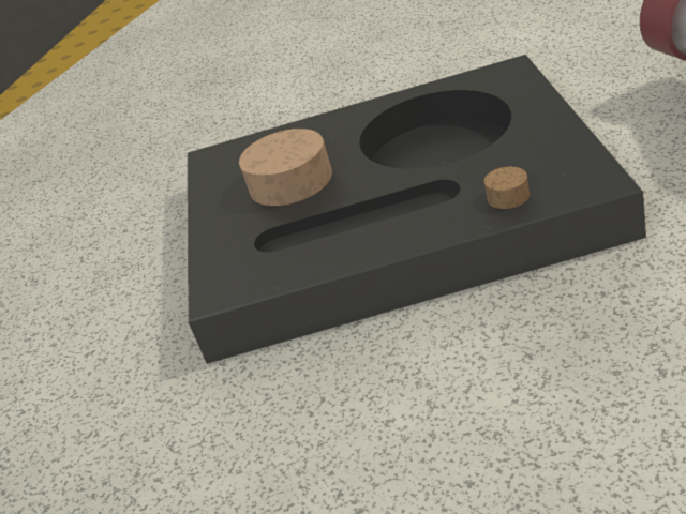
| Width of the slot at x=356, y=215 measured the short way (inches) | 0.5 inches |
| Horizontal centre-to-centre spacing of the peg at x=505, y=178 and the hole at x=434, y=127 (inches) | 2.2 inches |
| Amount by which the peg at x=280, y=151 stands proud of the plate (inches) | 0.5 inches |
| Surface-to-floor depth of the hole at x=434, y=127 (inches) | 0.5 inches |
